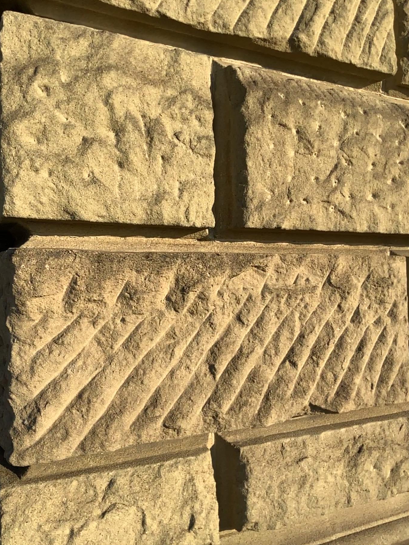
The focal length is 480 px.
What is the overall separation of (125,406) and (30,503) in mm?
270

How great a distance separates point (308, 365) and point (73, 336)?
2.08 feet

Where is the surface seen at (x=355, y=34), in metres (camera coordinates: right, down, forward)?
(0.45, -0.71, 1.43)

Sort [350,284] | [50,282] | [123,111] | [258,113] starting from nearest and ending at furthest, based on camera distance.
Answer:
[50,282], [123,111], [258,113], [350,284]

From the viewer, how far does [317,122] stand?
1320mm

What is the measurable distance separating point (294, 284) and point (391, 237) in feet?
1.25

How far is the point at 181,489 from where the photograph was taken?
3.71 ft

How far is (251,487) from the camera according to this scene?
1.23 m

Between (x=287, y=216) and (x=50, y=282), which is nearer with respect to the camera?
(x=50, y=282)

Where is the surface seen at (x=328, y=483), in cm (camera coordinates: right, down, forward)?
(34, 58, 133)

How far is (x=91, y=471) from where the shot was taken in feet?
3.54

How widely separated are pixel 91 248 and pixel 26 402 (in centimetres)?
34

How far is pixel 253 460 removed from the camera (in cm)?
123

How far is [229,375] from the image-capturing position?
1190mm

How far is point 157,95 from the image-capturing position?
113cm

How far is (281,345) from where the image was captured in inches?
49.7

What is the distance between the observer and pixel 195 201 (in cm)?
117

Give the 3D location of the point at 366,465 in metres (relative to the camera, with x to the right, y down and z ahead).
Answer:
(0.46, 0.55, 1.38)

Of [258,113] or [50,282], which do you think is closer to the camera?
[50,282]

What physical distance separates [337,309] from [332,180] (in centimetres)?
36

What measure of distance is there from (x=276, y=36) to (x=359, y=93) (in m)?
0.32

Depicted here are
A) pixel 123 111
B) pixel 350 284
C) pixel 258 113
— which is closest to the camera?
pixel 123 111

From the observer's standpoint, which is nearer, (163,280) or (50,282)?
(50,282)
